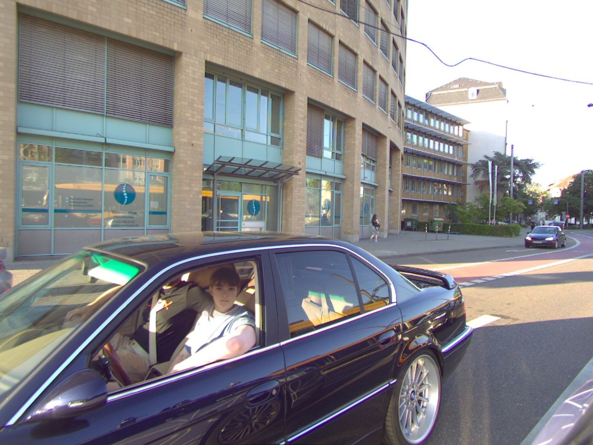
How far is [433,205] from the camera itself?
54.0 meters

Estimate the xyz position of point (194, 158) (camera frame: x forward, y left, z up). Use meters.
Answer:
(12.92, 3.65, 2.20)

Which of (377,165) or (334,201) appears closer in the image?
(334,201)

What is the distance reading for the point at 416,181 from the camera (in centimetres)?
5060

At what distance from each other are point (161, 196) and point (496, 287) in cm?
1065

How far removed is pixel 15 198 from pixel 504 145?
66.2 metres

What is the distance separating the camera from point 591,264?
46.0 feet

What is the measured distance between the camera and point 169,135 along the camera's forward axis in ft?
42.9

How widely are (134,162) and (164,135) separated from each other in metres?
2.96

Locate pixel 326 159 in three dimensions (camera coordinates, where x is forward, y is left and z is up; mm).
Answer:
(19703, -1581, 3238)

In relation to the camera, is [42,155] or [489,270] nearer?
[489,270]

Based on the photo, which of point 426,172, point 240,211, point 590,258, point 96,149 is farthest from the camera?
point 426,172

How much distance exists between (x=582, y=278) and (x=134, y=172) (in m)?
13.7

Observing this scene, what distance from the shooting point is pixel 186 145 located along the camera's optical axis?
1276 cm

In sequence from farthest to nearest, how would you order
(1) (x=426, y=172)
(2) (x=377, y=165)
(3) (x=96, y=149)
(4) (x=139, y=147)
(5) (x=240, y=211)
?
(1) (x=426, y=172)
(2) (x=377, y=165)
(5) (x=240, y=211)
(4) (x=139, y=147)
(3) (x=96, y=149)

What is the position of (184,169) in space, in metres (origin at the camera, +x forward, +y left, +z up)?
(12.73, 3.93, 1.79)

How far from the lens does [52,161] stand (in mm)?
10804

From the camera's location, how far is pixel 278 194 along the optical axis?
16.1 metres

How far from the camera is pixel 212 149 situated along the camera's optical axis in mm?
14304

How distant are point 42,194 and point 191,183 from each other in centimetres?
450

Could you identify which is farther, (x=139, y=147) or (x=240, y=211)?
(x=240, y=211)

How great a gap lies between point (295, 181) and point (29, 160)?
32.5ft

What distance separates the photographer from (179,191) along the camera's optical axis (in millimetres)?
12662
